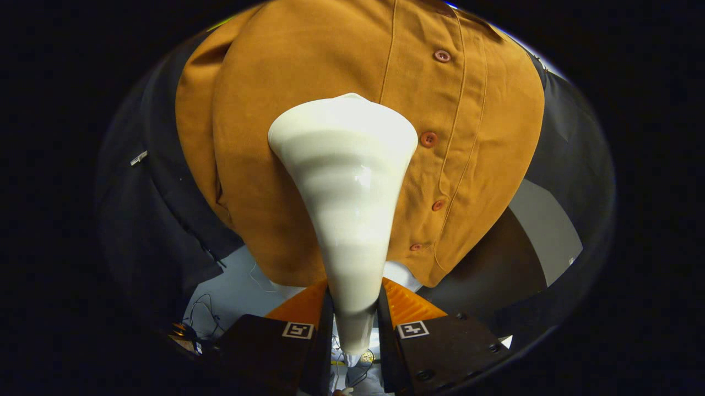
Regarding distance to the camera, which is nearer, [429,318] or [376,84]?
[429,318]

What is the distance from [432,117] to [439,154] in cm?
3.8

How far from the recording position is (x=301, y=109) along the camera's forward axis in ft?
0.328

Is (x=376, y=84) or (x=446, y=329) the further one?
(x=376, y=84)

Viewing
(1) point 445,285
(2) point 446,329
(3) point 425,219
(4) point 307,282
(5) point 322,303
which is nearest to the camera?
(2) point 446,329

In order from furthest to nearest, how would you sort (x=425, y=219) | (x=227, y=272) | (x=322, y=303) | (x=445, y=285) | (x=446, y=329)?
(x=227, y=272) → (x=445, y=285) → (x=425, y=219) → (x=322, y=303) → (x=446, y=329)

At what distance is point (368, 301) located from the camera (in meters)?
0.106

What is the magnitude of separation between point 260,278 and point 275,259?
124.2 centimetres

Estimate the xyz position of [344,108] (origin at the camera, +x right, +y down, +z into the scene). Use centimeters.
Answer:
(-0.8, -7.3, 10.1)

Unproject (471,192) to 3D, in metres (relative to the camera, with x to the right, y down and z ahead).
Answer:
(0.124, -0.016, 0.167)

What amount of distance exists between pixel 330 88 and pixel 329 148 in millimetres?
56

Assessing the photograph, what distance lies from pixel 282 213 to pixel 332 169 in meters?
0.086

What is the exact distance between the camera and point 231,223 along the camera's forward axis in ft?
0.669

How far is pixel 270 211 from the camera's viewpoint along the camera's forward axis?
0.156 meters

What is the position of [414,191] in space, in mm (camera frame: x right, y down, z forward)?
(54, -15, 162)

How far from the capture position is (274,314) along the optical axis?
0.252 feet

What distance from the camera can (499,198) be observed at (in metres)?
0.171

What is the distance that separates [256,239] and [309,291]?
10.8cm

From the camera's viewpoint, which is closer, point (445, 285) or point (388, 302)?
point (388, 302)

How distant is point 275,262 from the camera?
0.702 ft

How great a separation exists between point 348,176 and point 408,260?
194 mm

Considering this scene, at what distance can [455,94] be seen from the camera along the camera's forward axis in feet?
0.339

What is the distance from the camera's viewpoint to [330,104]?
0.100 meters
